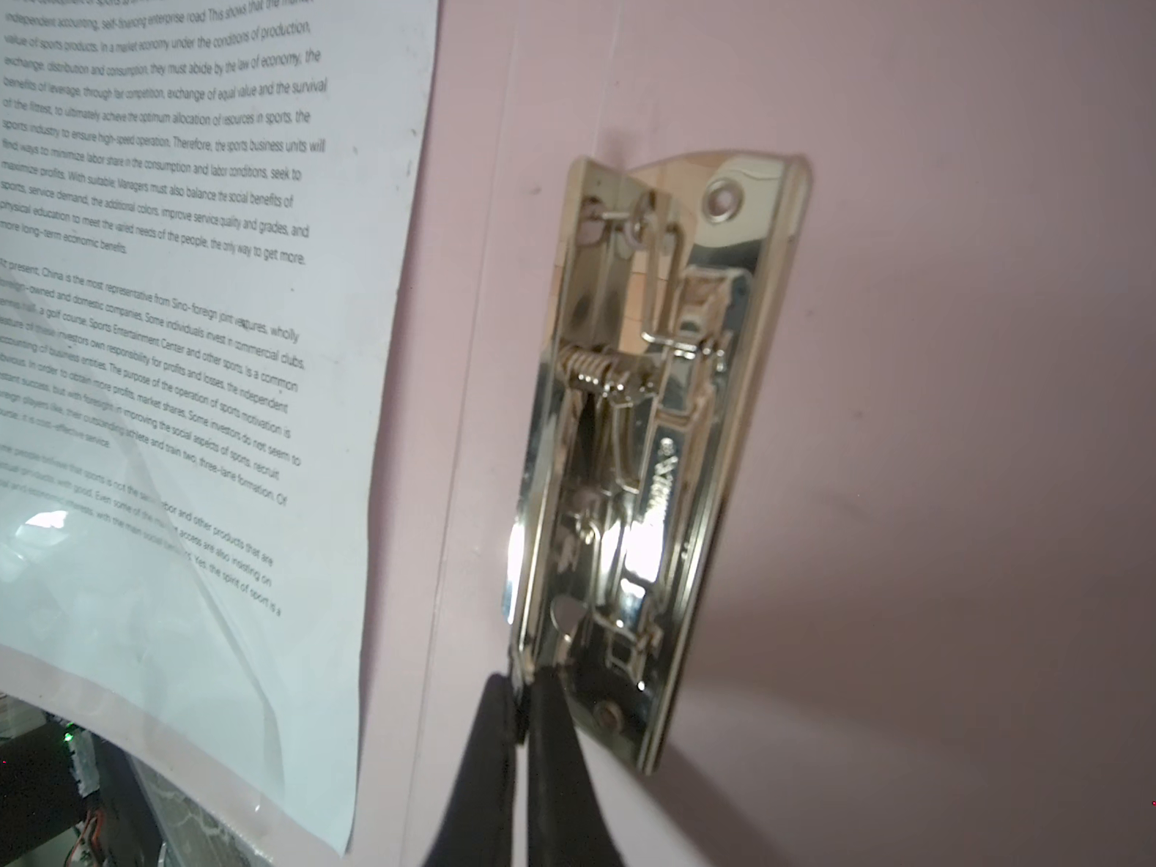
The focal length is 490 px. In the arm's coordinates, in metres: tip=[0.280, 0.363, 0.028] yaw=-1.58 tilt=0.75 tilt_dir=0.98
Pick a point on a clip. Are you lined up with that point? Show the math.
Clip: at (645, 444)
Spot straight below the gripper: (533, 673)
Offset right in the picture ~ 0.025 m
Offset up in the picture ~ 0.047 m
Picture right, in the arm's axes = (cos(yaw), sin(yaw)) = (cos(-1.58), sin(-1.58)) = (-0.009, -1.000)
Picture up, in the arm's axes = (-sin(yaw), cos(yaw)) = (1.000, -0.009)
Move = offset right * picture right + offset up * picture up = 0.025 * (-0.009, -1.000) + 0.047 * (1.000, -0.009) = (0.047, -0.025) m
New position = tip + move = (0.280, 0.363) + (0.047, -0.025) = (0.327, 0.338) m
Distance to move = sqrt(0.047**2 + (-0.025)**2) = 0.053 m
Lined up (within 0.02 m)? 0.053 >= 0.02, so no
